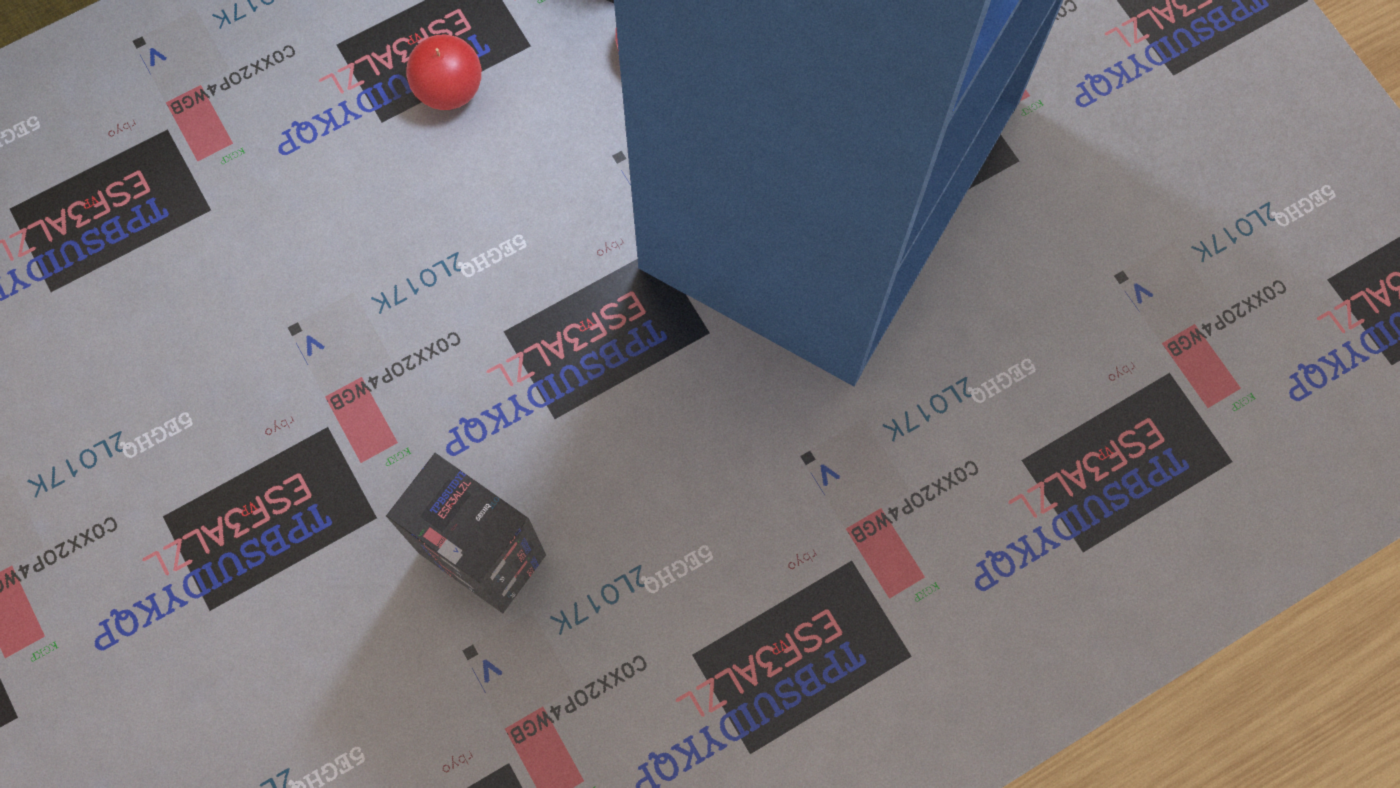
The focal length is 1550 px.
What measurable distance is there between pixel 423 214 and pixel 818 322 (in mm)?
391

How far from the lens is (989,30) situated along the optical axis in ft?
3.00

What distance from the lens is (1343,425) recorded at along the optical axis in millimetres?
1357

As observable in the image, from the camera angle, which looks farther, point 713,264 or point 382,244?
point 382,244

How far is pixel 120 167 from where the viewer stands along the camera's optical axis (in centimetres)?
142.3

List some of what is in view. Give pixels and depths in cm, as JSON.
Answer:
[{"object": "box", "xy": [468, 532], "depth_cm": 117.4}]

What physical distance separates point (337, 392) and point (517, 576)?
0.806 feet

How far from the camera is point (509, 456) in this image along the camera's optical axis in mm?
1345

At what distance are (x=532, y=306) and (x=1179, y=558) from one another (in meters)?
0.60

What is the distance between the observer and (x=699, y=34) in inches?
37.11

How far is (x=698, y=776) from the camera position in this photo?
49.90 inches

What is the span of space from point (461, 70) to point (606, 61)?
0.14m

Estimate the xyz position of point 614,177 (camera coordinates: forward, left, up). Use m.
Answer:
(1.423, 0.079, 0.199)

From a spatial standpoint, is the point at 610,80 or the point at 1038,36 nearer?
the point at 1038,36

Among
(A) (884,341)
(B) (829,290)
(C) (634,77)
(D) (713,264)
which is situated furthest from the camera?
(A) (884,341)

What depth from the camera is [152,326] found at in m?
1.38

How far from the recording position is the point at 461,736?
1276 mm

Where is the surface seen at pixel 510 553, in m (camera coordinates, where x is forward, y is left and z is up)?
(1.194, 0.146, -0.123)
